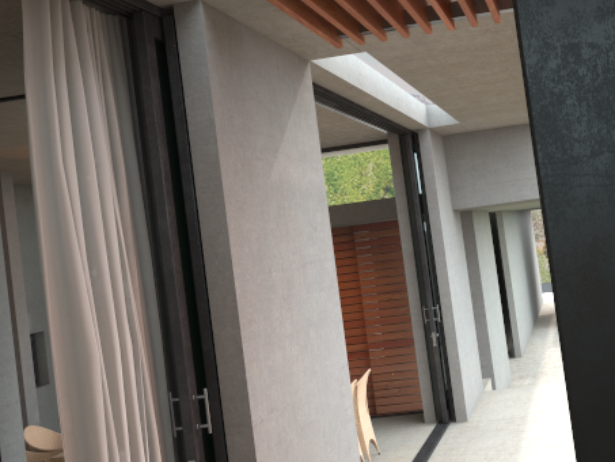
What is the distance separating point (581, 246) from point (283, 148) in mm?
5457

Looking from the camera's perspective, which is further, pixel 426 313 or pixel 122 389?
pixel 426 313

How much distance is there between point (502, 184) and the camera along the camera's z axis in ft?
47.7

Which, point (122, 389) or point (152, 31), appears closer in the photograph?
point (122, 389)

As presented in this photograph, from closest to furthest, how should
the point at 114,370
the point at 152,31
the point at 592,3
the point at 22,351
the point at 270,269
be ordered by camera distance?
the point at 592,3, the point at 114,370, the point at 152,31, the point at 270,269, the point at 22,351

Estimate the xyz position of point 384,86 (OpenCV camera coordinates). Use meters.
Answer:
(0.68, -1.26, 10.39)

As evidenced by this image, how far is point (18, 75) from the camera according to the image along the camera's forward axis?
665 cm

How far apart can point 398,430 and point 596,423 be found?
12.4m

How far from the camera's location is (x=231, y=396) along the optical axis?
525 centimetres

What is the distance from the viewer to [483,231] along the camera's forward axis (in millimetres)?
19027

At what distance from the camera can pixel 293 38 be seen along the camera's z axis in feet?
21.5

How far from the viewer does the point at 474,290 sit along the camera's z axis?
57.0ft

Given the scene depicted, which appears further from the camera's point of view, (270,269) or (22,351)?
(22,351)

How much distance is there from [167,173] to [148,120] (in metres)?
0.24

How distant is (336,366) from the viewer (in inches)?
277

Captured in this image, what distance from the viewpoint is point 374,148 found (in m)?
15.4

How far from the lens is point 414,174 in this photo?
13.2m

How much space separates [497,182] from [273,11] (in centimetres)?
918

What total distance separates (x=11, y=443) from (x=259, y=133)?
295 centimetres

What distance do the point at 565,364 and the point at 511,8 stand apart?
4.76 metres

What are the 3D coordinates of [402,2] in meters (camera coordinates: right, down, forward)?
(0.39, -0.94, 4.87)

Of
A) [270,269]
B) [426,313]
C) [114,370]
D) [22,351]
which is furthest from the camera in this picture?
[426,313]

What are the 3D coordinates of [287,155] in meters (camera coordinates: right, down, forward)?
(-0.11, -0.41, 6.50)
